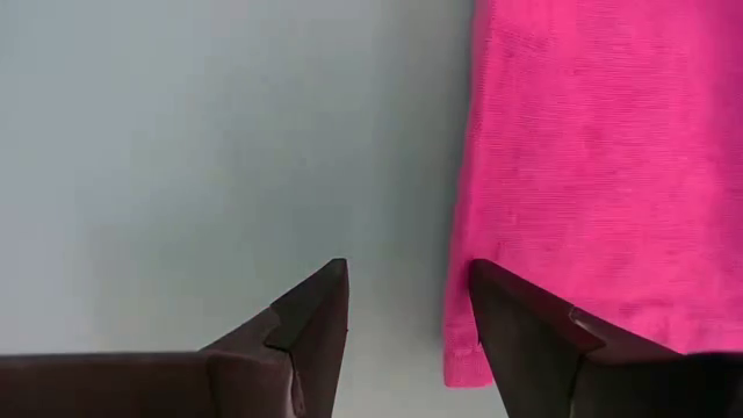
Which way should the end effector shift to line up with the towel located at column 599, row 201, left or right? right
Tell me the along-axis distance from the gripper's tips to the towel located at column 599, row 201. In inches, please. 0.4 in
